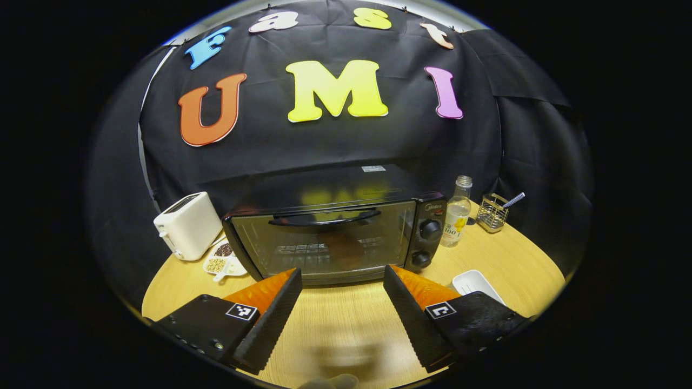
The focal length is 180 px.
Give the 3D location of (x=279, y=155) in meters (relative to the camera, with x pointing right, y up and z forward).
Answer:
(-0.206, 0.152, 0.508)

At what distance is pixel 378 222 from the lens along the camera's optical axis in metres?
0.218

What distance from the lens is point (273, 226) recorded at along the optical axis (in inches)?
8.27

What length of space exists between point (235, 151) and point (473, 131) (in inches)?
38.57

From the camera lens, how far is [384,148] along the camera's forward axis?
560 millimetres

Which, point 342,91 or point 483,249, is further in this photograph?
point 342,91

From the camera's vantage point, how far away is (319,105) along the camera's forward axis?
47.9 centimetres

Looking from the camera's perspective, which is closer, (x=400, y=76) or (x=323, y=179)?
(x=323, y=179)

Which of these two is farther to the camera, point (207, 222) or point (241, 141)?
point (241, 141)

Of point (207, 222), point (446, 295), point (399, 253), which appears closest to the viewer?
point (446, 295)

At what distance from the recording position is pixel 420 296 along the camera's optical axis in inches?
3.45

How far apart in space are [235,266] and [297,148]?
421 mm

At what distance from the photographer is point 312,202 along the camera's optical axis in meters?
0.222

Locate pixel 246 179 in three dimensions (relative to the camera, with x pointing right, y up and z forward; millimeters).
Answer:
(-322, 70, 498)

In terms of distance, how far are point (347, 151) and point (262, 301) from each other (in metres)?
0.529

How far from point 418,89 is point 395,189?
0.572 m

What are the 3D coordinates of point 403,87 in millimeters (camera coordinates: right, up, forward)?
(225, 476, 501)

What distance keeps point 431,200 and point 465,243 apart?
265mm

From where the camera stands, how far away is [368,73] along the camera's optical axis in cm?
45.9

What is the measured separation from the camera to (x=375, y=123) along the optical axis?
0.528m

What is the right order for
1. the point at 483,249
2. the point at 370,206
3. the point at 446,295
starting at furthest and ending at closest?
the point at 483,249
the point at 370,206
the point at 446,295

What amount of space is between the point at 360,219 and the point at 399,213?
5.8cm

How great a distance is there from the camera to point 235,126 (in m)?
0.439
